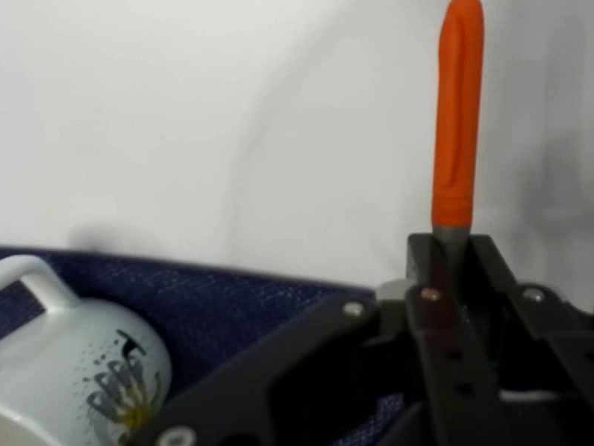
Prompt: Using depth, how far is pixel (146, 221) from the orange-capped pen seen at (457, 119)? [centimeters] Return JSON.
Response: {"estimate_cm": 17.0}

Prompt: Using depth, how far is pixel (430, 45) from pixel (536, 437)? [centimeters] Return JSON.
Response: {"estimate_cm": 15.8}

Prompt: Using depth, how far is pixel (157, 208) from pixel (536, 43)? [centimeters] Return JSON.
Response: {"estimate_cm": 17.8}

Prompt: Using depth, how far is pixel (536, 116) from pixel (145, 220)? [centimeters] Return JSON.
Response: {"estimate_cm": 18.0}

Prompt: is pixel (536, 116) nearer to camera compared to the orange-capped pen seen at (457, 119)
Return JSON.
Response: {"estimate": false}

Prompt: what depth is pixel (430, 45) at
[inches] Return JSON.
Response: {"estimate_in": 8.0}

